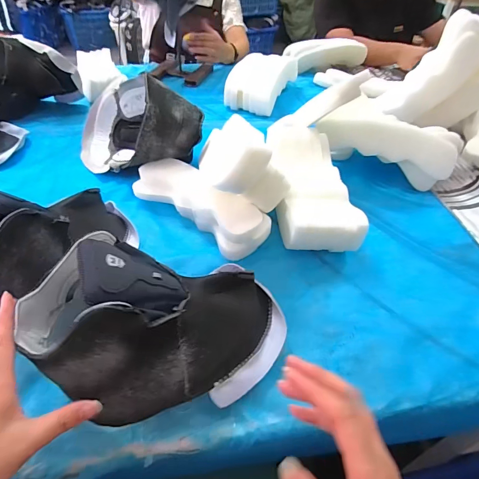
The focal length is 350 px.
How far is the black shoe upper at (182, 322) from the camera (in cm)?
36.3
